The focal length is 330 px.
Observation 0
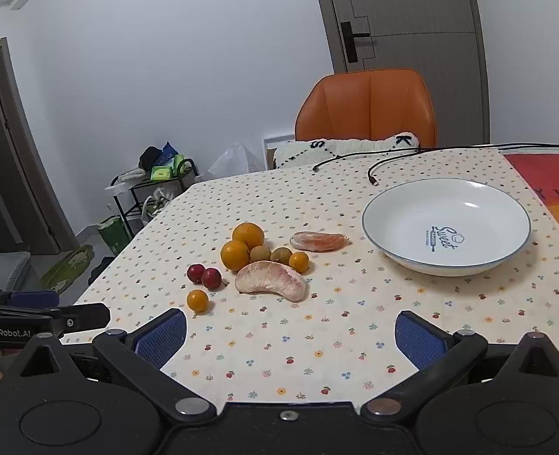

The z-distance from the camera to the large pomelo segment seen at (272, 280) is 36.5 cm.
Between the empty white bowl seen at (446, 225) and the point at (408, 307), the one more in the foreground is the point at (408, 307).
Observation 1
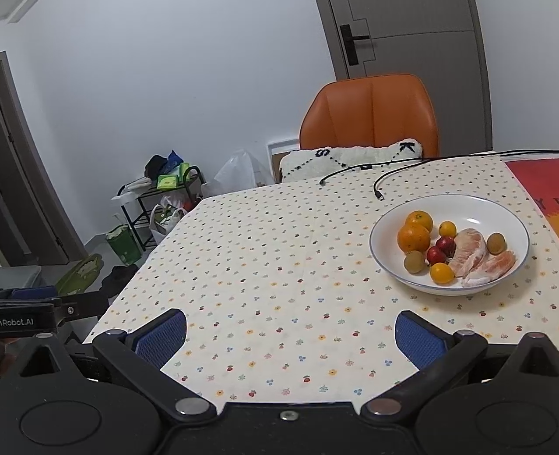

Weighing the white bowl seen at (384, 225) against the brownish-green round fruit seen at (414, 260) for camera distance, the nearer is the brownish-green round fruit.
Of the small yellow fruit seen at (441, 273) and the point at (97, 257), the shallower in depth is the small yellow fruit seen at (441, 273).
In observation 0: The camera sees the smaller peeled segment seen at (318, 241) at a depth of 40.9 cm.
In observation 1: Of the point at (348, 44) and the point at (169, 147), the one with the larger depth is the point at (169, 147).
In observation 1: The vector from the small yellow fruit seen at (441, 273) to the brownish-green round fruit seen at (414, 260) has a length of 4.1 cm.
